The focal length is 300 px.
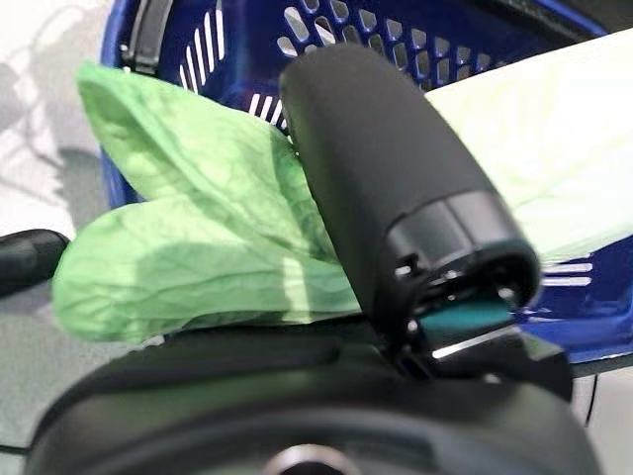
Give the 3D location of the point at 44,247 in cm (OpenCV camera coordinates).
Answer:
(-32.3, 1.9, 35.7)

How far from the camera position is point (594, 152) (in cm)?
9.4

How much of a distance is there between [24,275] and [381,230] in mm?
453

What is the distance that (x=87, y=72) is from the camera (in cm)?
8.5

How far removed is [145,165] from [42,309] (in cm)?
40.9

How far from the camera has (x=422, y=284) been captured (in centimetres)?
4.9

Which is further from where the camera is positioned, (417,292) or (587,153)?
(587,153)

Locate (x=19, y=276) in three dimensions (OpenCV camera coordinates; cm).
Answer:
(-33.5, 5.1, 33.7)

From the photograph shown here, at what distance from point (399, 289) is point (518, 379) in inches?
1.02

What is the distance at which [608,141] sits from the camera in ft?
0.31

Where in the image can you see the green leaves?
(197, 266)

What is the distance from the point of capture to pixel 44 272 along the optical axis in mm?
356

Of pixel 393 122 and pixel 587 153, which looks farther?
pixel 587 153

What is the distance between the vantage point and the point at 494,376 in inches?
2.01

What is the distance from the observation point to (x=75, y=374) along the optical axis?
0.37 metres

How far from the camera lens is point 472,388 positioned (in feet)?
0.16

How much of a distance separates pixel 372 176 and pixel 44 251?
0.45 meters
